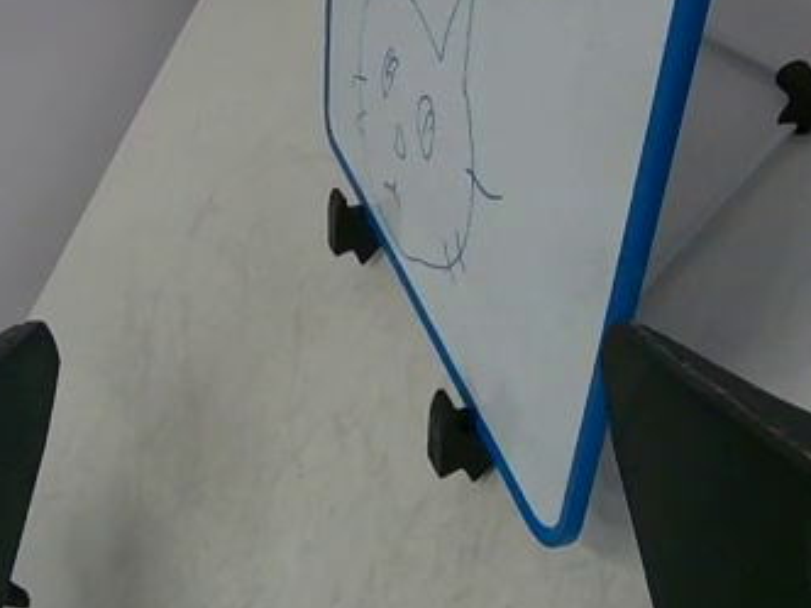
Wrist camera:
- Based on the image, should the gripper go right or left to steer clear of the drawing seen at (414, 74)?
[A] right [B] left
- B
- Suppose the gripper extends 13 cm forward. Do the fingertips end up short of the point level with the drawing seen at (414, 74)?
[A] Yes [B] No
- A
